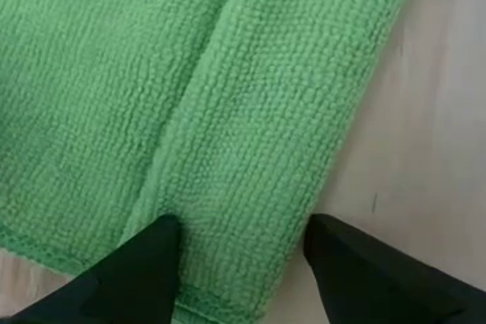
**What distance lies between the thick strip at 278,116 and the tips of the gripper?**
32 millimetres

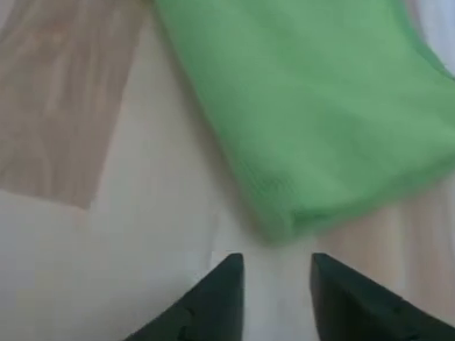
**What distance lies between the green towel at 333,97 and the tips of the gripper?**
96 millimetres

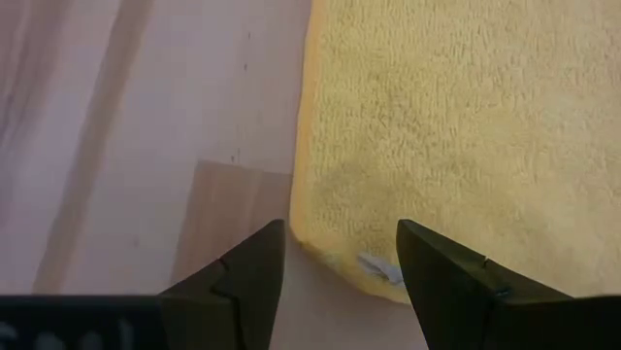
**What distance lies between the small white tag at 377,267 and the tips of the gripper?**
23 millimetres

